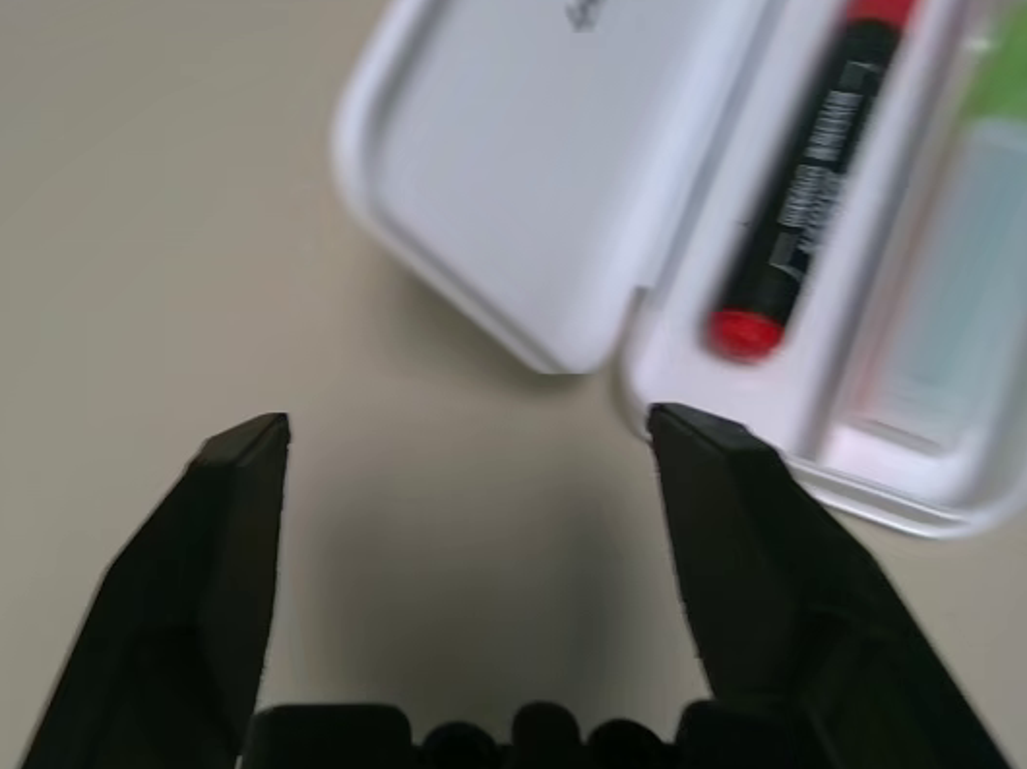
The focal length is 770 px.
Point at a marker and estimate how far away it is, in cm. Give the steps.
Location: (793, 219)
Opposite edges: (793, 134), (851, 160)
Size in the image = √((851 − 793)² + (160 − 134)²) = 64 px
Actual size ≈ 1.5 cm
Distance from the camera = focal length × actual size ÷ size in the image = 770 × 1.5 ÷ 64 = 18.0 cm
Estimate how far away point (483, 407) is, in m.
0.198
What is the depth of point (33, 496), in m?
0.224
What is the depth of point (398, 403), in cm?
20.4
